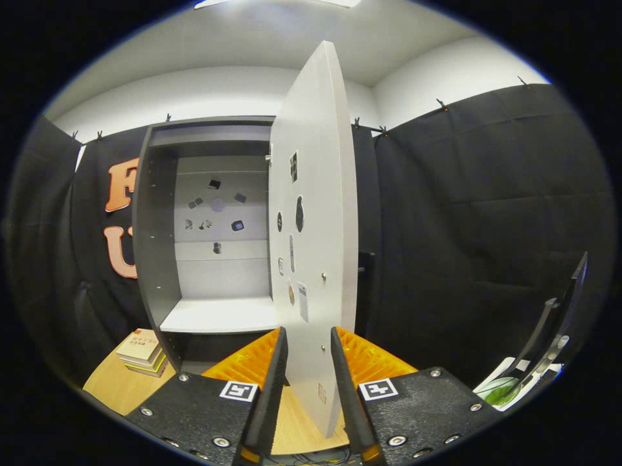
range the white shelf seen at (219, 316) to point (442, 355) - 1047 millimeters
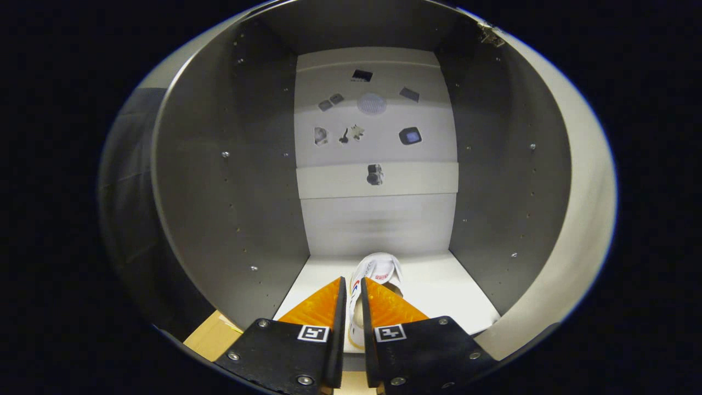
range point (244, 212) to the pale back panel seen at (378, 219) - 262 millimeters
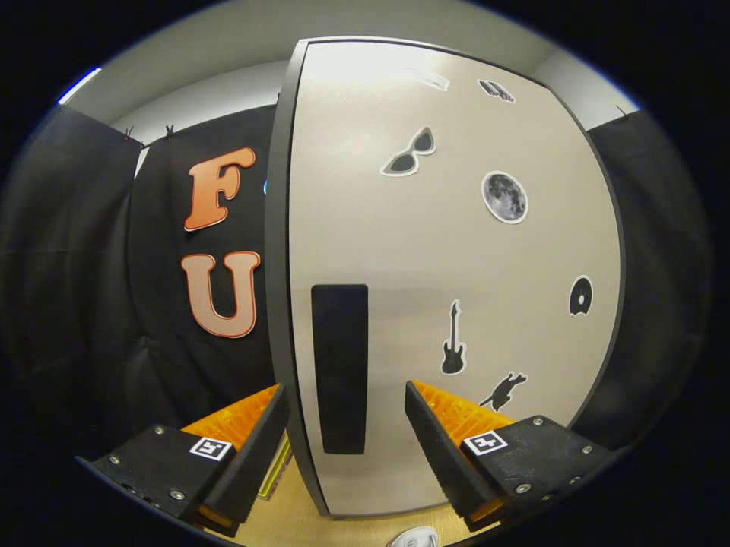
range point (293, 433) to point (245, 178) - 798 millimeters
